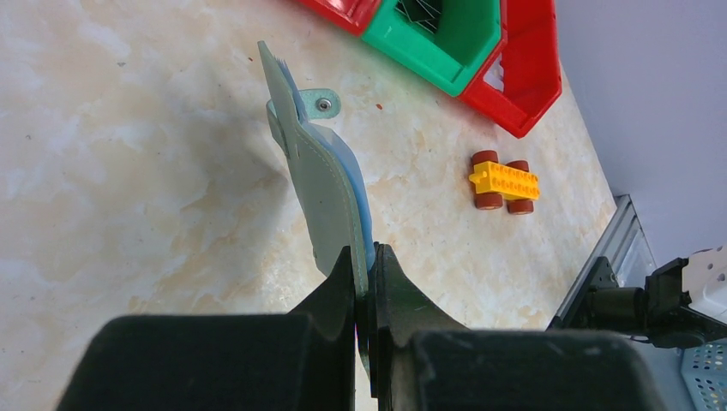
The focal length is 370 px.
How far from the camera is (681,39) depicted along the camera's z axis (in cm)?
57.0

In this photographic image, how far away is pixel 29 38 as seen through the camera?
193 millimetres

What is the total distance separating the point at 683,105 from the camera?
603 mm

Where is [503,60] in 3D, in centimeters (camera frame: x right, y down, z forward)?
(17.9, -19.4, 49.1)

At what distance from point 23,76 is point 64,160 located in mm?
46

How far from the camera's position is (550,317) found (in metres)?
0.46

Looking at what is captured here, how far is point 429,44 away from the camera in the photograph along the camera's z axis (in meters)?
0.32

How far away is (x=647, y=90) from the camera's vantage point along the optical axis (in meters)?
0.62

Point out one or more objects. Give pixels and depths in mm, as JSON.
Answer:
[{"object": "yellow toy car", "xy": [505, 180], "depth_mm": 402}, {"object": "grey-green card holder", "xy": [320, 175], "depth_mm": 146}, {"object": "green bin", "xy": [433, 51], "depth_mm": 330}]

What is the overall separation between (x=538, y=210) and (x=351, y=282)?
1.495ft

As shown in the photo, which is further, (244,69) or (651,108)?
(651,108)

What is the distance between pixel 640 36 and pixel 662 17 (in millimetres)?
35

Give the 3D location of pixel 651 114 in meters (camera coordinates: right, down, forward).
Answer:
(0.490, -0.159, 0.636)

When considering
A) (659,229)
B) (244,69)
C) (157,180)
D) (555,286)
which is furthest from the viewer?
(659,229)

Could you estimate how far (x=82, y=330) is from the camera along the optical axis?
7.28 inches

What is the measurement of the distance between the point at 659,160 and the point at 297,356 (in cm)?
82.2

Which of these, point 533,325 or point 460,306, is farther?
point 533,325

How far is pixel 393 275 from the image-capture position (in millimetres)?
106
